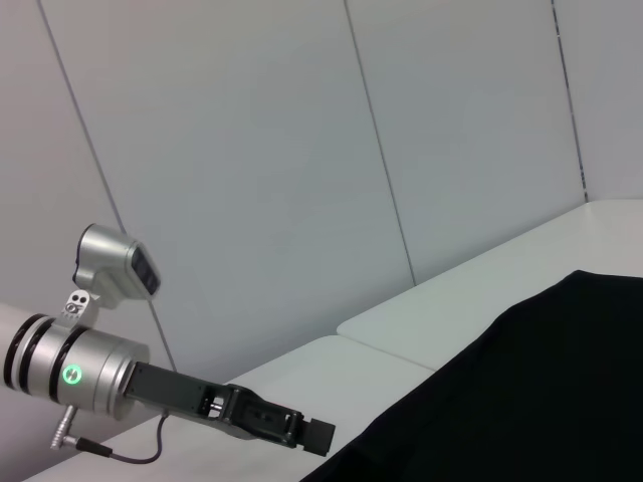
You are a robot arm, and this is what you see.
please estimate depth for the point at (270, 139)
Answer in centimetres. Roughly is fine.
84 cm.

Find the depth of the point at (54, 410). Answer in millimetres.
It's about 754 mm away.

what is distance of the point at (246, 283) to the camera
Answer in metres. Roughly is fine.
0.85 m.

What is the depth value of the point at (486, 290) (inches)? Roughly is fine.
It's 33 in away.

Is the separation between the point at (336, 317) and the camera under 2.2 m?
Yes.

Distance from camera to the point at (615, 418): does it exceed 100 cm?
No.

